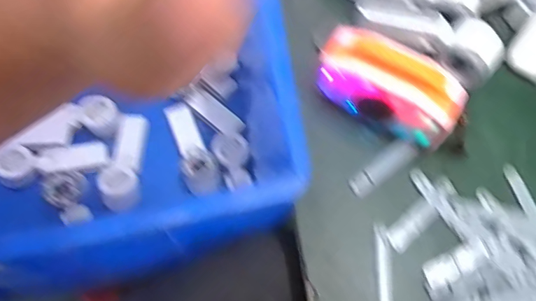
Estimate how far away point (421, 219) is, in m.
0.50
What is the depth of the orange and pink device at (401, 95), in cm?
50.8
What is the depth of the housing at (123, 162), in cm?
75.0
